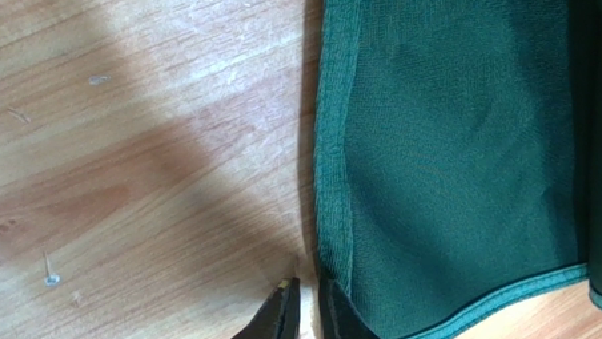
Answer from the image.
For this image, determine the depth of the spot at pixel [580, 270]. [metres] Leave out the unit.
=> 0.195
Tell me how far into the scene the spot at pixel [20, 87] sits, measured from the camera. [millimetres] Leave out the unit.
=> 105
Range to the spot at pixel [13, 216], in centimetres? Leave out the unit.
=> 11.3
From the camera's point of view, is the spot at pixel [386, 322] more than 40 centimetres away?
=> no
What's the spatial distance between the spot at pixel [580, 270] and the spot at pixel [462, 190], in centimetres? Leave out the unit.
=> 7.1
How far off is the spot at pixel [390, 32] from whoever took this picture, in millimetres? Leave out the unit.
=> 129
